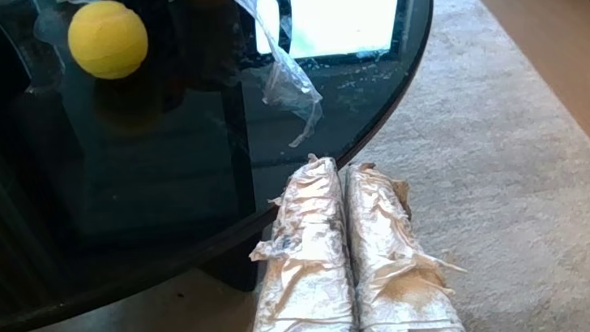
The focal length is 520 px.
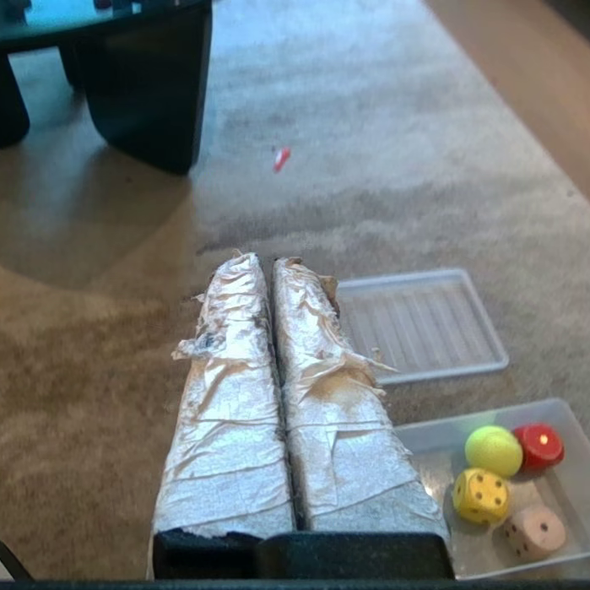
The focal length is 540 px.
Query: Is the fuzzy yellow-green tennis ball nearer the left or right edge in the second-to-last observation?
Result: Left.
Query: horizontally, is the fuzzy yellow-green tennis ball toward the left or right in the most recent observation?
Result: Right.
